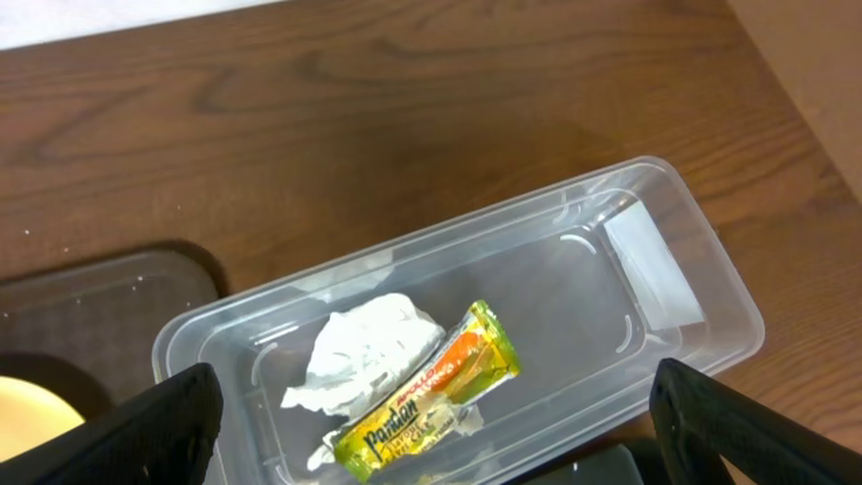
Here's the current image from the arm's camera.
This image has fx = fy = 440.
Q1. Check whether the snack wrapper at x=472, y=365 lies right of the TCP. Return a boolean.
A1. true

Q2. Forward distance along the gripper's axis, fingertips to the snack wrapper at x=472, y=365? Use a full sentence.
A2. For the fingertips to be even with the snack wrapper at x=472, y=365, the arm must advance 151 mm.

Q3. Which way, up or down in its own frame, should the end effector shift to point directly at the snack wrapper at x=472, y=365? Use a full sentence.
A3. For pointing at the snack wrapper at x=472, y=365, the required vertical shift in the gripper frame is down.

